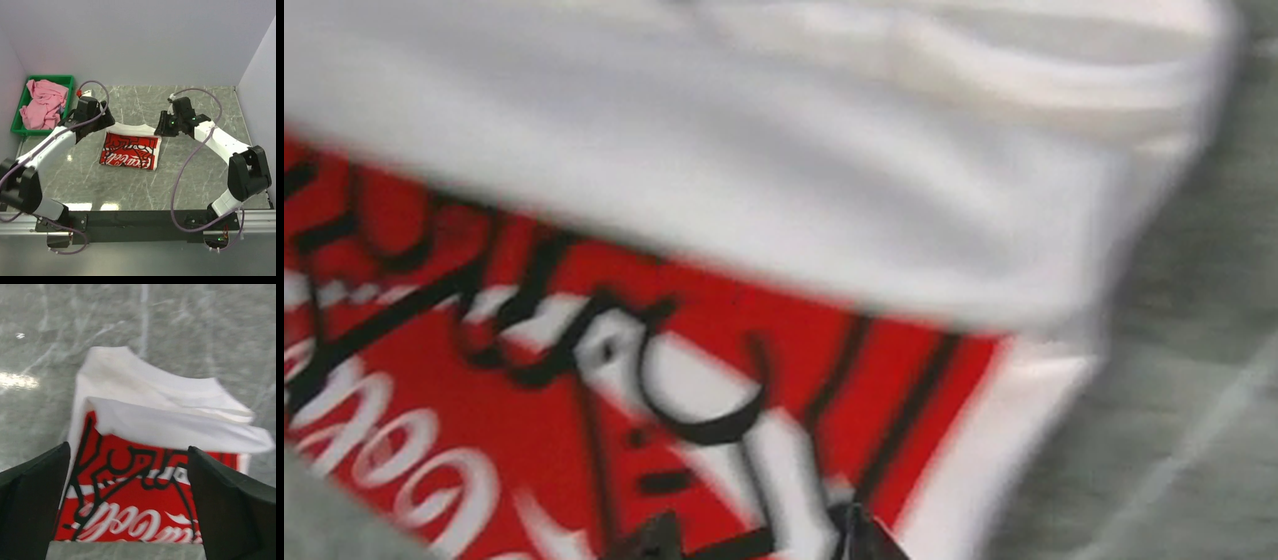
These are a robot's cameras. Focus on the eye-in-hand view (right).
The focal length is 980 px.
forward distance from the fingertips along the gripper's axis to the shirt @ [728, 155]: 90 mm
